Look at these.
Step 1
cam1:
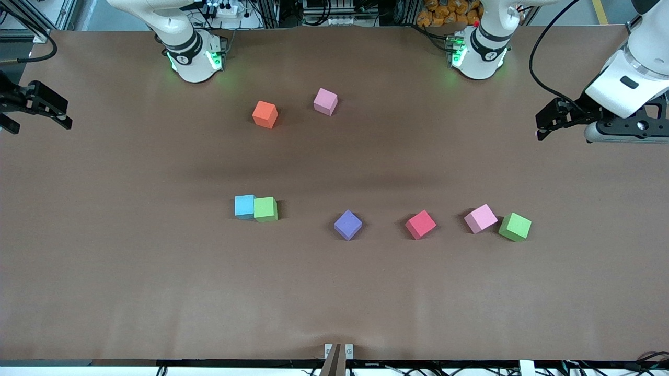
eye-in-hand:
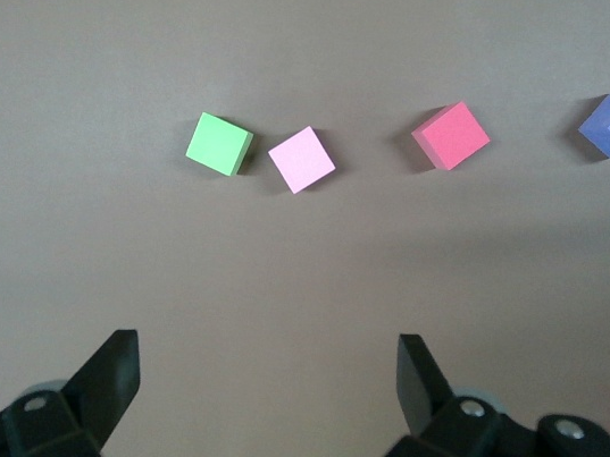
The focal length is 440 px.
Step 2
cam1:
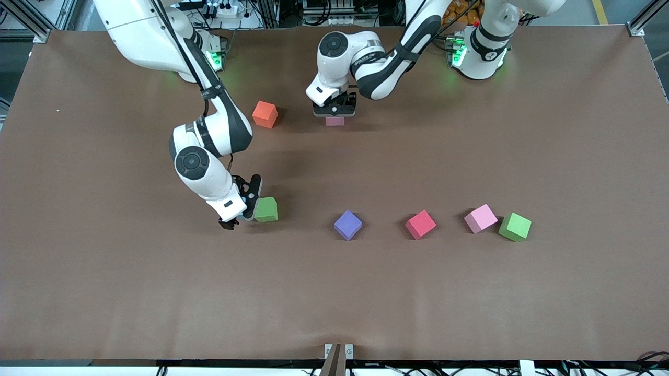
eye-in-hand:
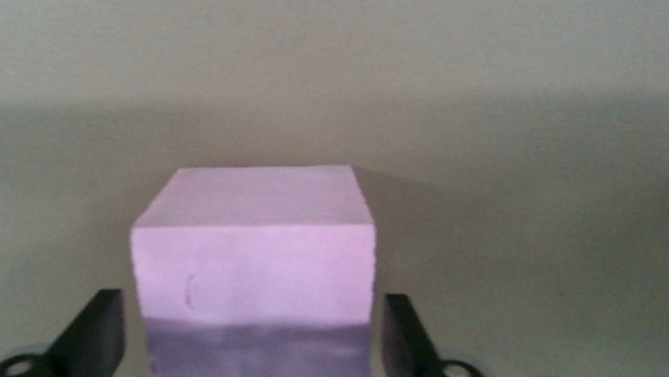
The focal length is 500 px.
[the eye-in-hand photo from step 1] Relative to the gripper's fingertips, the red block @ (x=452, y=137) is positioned 19.7 centimetres to the right, 9.2 centimetres up and 37.3 centimetres forward.
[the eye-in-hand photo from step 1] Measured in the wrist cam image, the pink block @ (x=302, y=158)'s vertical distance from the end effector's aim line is 6.8 centimetres up.
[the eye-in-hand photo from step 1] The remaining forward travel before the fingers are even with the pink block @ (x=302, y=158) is 37.7 centimetres.
